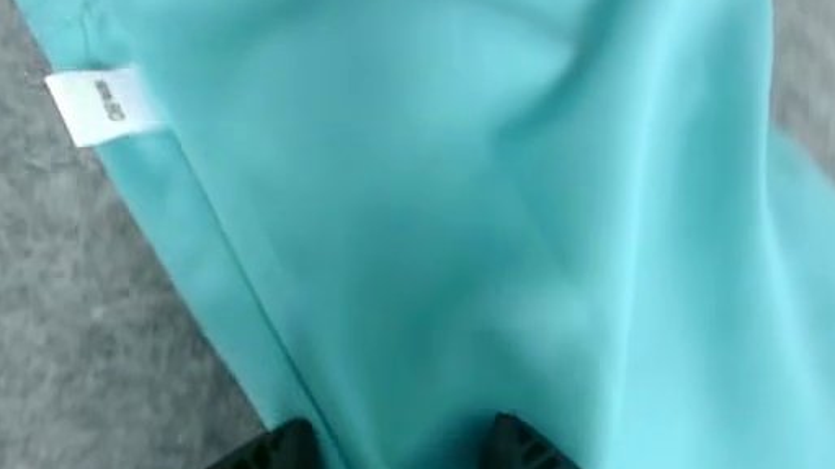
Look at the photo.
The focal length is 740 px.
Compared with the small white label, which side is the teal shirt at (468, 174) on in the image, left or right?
Right

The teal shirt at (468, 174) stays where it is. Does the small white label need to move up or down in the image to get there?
Down

